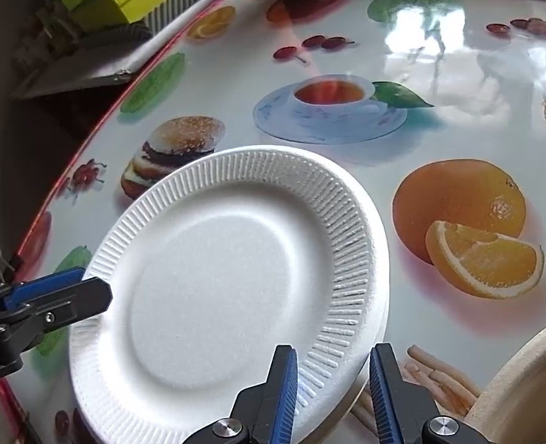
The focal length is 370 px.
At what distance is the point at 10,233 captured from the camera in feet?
3.127

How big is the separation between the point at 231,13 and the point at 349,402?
0.426 meters

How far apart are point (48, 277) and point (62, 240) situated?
9.7 cm

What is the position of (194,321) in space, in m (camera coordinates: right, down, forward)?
(-0.038, 0.047, 0.170)

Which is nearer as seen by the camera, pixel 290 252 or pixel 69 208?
pixel 290 252

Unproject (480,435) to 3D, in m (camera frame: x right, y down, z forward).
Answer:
(0.045, 0.047, 0.063)

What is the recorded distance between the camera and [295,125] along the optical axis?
9.22 inches

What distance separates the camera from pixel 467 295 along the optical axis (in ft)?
0.447

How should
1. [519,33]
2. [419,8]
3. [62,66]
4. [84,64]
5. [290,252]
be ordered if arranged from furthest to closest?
[62,66]
[84,64]
[419,8]
[519,33]
[290,252]

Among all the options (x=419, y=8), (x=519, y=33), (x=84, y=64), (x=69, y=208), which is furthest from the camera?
(x=84, y=64)

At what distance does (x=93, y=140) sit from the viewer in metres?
0.360

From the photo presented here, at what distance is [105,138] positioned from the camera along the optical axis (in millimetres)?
347

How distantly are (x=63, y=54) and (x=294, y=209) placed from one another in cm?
92.8

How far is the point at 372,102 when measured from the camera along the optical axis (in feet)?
0.718

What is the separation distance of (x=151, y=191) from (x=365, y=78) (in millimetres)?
157

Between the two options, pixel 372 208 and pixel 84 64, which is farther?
pixel 84 64

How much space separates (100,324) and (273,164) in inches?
5.14

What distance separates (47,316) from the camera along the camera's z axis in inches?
5.82

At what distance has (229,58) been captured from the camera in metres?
0.326

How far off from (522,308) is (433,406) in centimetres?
7.6

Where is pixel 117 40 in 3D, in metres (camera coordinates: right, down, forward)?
(-0.281, -0.319, 0.553)

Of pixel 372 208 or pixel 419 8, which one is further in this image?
pixel 419 8

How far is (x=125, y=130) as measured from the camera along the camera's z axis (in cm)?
33.6
